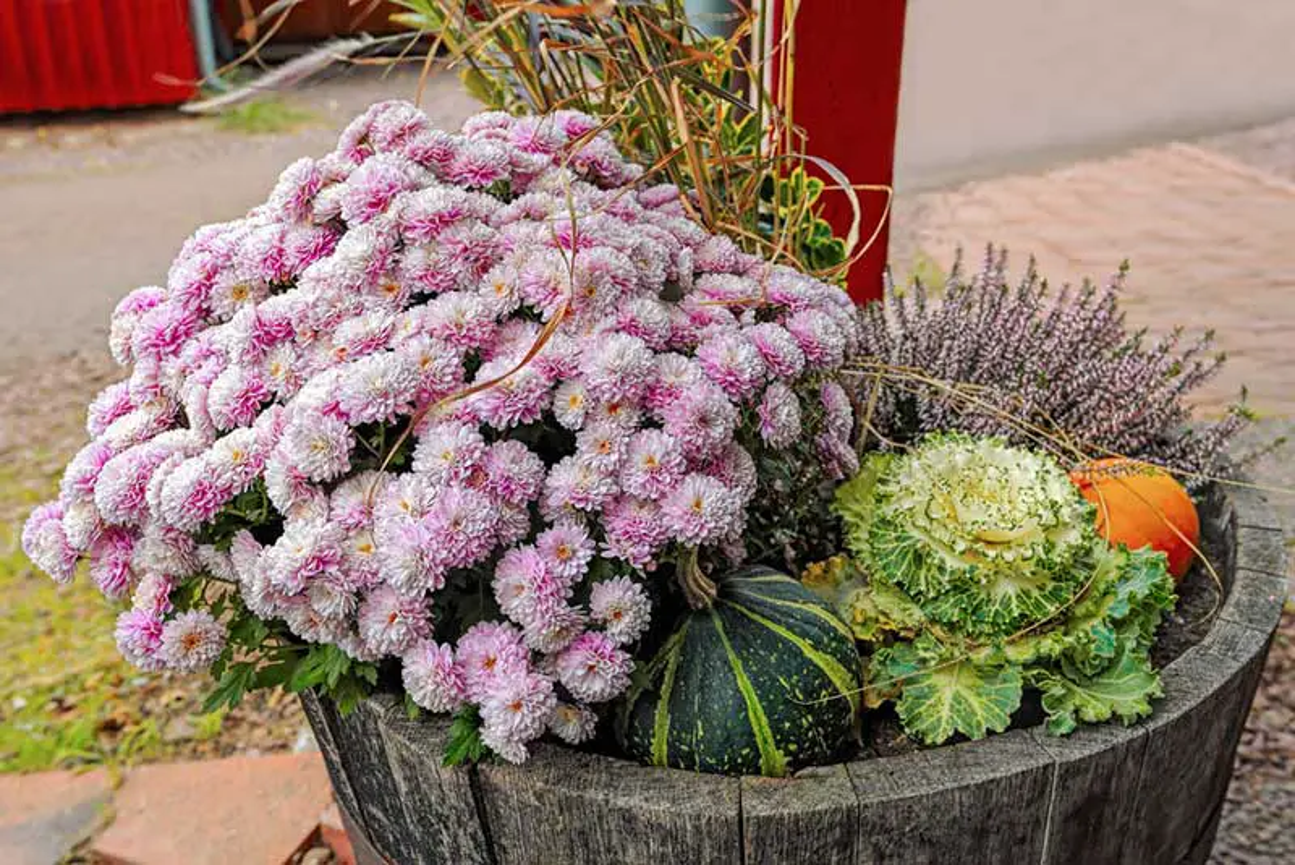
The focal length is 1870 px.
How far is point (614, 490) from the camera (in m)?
1.05
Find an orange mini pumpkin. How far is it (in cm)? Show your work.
Position in the image: (1142, 509)
Edge pixels: (1082, 465), (1195, 553)
Span in the image = sqrt((1195 - 1082)^2 + (553 - 465)^2) = 143 px
Physical span ≈ 9.7 cm
Depth = focal length * physical span / span in the image = 1870 * 9.7 / 143 = 126.8 cm
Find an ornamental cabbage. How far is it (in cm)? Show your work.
Position in the image: (991, 590)
Edge pixels: (836, 502), (1159, 687)
Span in the image = sqrt((1159 - 836)^2 + (687 - 502)^2) = 372 px
Physical span ≈ 23.0 cm
Depth = focal length * physical span / span in the image = 1870 * 23.0 / 372 = 115.6 cm
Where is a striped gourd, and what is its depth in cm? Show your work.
Position in the image: (747, 684)
Edge pixels: (622, 742), (852, 635)
Span in the image = sqrt((852 - 622)^2 + (742 - 635)^2) = 254 px
Physical span ≈ 14.8 cm
Depth = focal length * physical span / span in the image = 1870 * 14.8 / 254 = 109.0 cm
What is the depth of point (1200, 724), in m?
1.09
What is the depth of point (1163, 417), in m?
1.32
